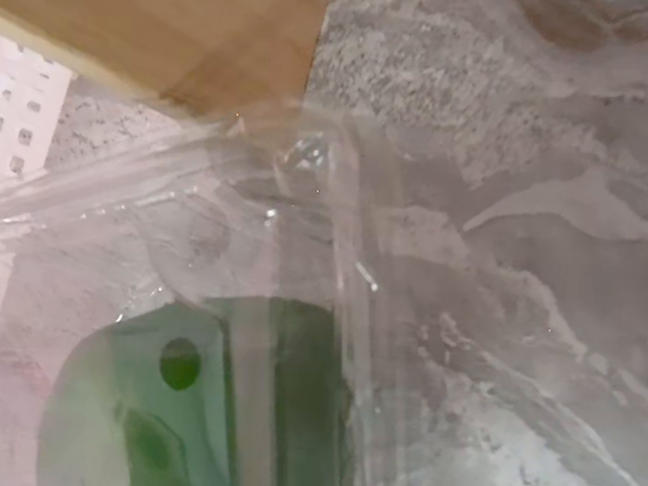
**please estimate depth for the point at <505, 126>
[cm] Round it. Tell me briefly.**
About 16 cm from the camera.

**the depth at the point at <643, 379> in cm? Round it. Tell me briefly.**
Around 14 cm.

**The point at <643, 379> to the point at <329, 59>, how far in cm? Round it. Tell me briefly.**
~10 cm

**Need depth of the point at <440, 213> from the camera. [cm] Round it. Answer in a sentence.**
I'd say 16 cm.

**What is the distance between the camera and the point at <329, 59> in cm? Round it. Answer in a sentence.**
The point at <329, 59> sits about 19 cm away.

